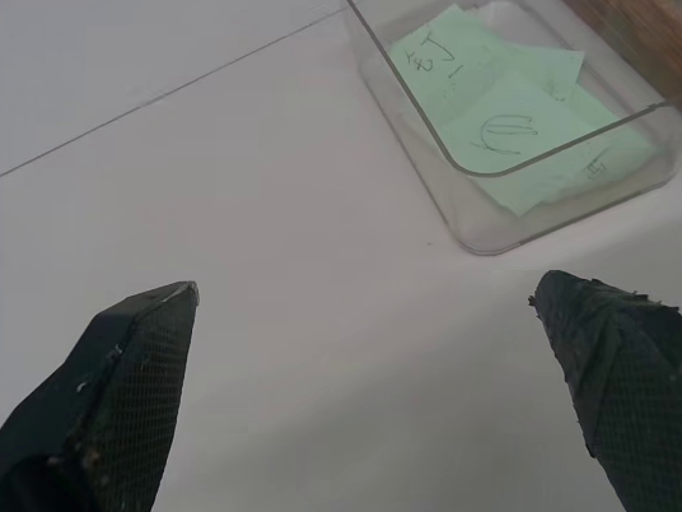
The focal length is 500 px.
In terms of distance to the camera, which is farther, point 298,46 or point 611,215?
point 298,46

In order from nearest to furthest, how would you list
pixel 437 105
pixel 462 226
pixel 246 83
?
pixel 462 226 < pixel 437 105 < pixel 246 83

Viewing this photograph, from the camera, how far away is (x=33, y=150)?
0.334 meters

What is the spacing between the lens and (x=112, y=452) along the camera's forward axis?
63 mm

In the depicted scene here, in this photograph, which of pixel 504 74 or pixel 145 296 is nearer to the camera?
pixel 145 296

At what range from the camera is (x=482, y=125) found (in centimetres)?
24.0

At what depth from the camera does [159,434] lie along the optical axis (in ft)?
0.258

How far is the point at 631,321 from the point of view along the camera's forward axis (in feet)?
0.237

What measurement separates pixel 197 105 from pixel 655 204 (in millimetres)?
252

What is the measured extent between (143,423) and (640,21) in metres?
0.263

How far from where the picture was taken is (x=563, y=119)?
236 millimetres

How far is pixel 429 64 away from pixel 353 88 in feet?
0.148

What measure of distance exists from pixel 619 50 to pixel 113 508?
0.916 ft

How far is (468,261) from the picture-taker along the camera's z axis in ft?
0.715

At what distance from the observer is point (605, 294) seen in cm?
8.2

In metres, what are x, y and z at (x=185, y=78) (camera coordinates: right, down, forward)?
(-0.104, -0.118, 0.329)

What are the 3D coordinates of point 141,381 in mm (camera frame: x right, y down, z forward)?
(-29, 18, 72)

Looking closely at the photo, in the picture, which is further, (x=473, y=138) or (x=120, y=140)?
(x=120, y=140)

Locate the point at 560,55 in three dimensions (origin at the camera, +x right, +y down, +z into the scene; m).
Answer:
(0.112, -0.102, 0.255)

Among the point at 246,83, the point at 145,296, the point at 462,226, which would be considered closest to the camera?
the point at 145,296

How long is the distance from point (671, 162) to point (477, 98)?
0.089m

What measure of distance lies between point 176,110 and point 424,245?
0.188m

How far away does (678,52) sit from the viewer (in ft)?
0.698
